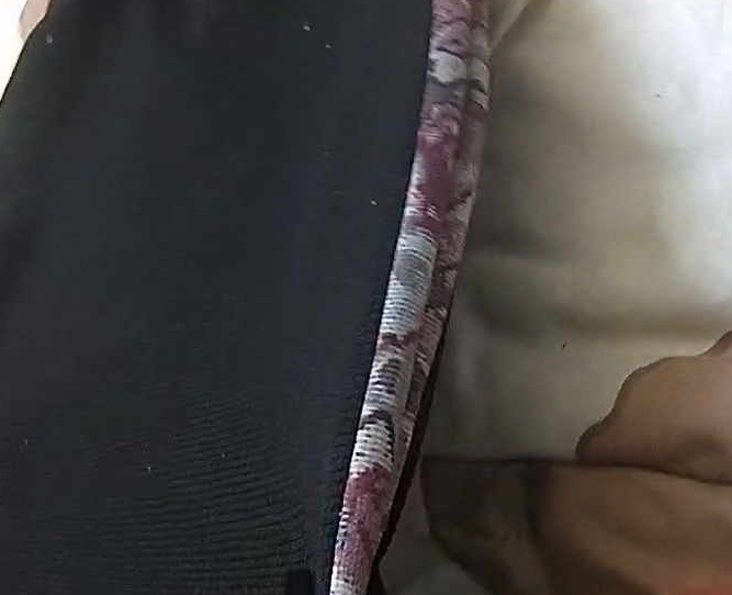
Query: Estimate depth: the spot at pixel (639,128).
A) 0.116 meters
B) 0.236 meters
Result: B
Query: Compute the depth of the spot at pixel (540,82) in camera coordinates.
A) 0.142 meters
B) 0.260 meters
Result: B
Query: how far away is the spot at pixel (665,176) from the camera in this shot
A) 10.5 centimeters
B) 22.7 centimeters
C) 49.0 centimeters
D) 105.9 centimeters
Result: B
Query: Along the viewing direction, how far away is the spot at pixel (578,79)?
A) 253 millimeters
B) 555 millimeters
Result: A
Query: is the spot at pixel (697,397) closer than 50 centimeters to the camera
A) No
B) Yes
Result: B
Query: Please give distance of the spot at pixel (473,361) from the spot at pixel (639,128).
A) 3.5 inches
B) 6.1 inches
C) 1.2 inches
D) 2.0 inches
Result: A
